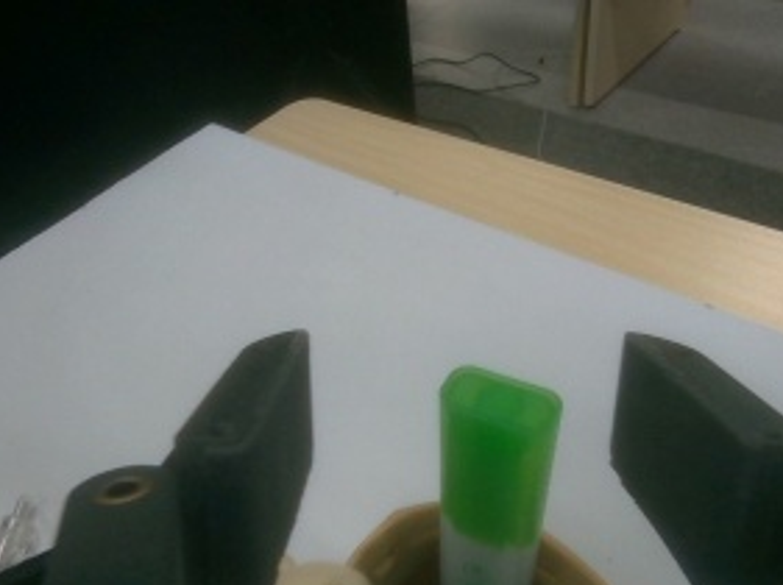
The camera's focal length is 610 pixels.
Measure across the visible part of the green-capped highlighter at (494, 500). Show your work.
Actual size ≈ 2.1 cm
Opposite edges: (444, 493), (540, 508)
Apparent size = √((540 - 444)² + (508 - 493)²) = 97 px
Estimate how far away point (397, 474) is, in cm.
25.9
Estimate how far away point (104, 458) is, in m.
0.285
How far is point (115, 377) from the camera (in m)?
0.319
